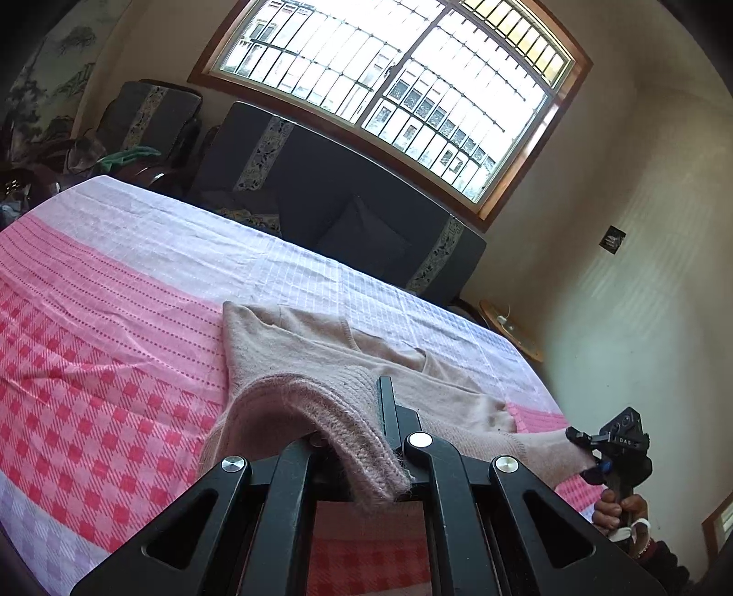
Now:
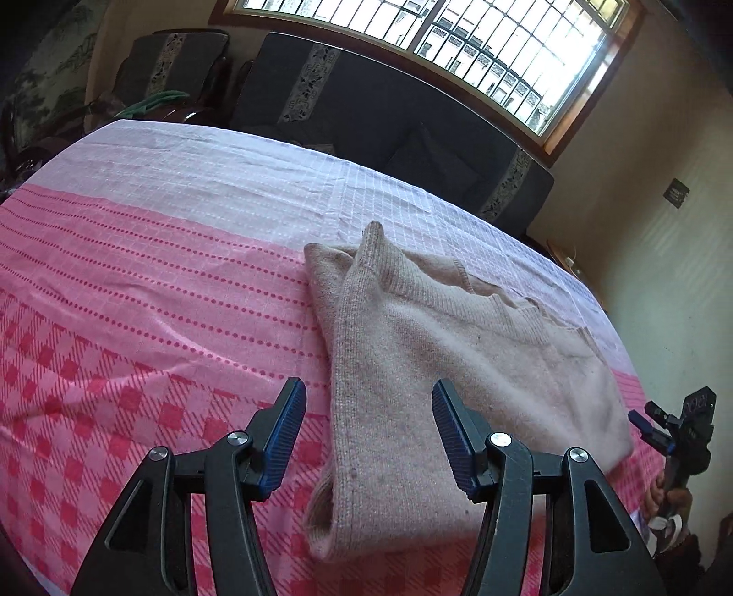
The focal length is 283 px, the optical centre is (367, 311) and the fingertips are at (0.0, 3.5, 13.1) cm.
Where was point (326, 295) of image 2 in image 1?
[230, 333]
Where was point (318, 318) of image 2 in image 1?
[225, 347]
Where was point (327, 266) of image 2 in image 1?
[234, 315]
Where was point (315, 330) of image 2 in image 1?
[223, 355]
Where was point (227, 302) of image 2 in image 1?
[171, 333]
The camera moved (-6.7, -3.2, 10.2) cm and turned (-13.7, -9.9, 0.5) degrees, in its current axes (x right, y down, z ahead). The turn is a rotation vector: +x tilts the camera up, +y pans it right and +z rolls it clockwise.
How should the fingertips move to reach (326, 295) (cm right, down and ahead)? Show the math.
In image 1: (230, 333)
Lens distortion: too large to triangulate
Estimated depth ≈ 18.3 cm
Right of the camera = (x - centre x) × depth / focal length = (326 - 367) × 18.3 / 283 = -2.7 cm
Down from the camera = (y - centre y) × depth / focal length = (295 - 311) × 18.3 / 283 = -1.0 cm
Offset = (right, down, depth) - fingertips = (-2.7, -1.0, 18.3) - (0.0, 3.5, 13.1) = (-2.7, -4.5, 5.2) cm
Is that point where the fingertips would close? no
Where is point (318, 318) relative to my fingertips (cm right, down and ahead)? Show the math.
In image 1: (225, 347)
Lens distortion: too large to triangulate
Estimated depth ≈ 18.3 cm
Right of the camera = (x - centre x) × depth / focal length = (318 - 367) × 18.3 / 283 = -3.2 cm
Down from the camera = (y - centre y) × depth / focal length = (318 - 311) × 18.3 / 283 = 0.5 cm
Offset = (right, down, depth) - fingertips = (-3.2, 0.5, 18.3) - (0.0, 3.5, 13.1) = (-3.2, -3.0, 5.2) cm
Is that point where the fingertips would close? no
